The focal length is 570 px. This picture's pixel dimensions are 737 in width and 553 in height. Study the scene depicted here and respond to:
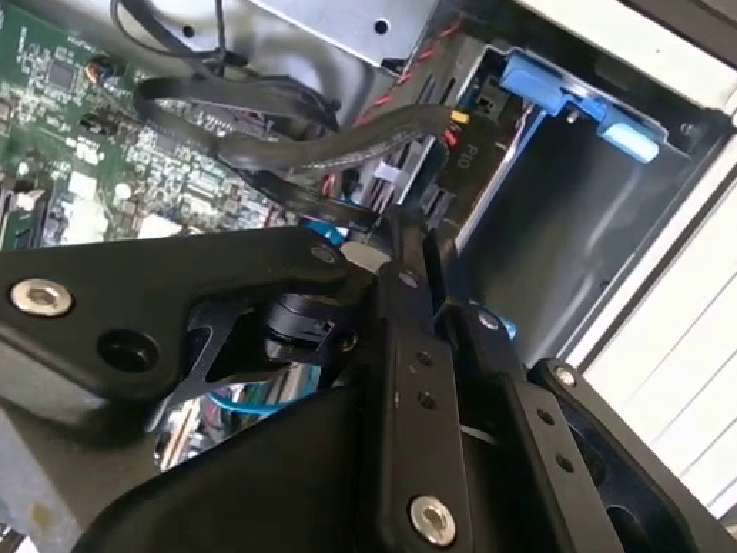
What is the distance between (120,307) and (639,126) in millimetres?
139

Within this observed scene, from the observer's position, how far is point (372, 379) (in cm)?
9.0

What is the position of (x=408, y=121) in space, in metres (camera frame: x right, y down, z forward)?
(0.012, -0.045, 0.162)

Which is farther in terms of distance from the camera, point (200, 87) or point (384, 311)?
point (200, 87)

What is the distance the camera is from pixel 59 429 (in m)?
0.068

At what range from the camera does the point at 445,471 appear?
0.073 m

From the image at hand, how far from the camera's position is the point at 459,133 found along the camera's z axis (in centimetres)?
15.7

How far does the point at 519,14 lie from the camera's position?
0.148 m

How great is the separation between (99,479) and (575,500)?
0.200 ft

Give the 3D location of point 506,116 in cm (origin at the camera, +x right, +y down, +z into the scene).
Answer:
(3.9, -4.6, 15.9)

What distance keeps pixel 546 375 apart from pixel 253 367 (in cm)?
5.9

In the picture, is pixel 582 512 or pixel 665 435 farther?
pixel 665 435

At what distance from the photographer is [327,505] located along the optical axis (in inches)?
2.79

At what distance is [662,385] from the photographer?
1.226 feet

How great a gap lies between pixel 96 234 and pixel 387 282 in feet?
0.883

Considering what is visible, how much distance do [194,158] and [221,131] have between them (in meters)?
0.023

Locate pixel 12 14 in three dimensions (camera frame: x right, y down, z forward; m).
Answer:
(-0.176, -0.129, 0.282)

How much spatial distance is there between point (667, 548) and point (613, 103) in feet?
0.376

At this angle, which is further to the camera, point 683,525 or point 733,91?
point 733,91

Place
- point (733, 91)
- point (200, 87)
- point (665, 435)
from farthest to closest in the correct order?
1. point (665, 435)
2. point (200, 87)
3. point (733, 91)

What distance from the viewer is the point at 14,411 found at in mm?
68

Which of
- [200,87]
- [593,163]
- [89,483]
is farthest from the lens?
[200,87]

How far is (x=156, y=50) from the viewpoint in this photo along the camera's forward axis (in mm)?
289
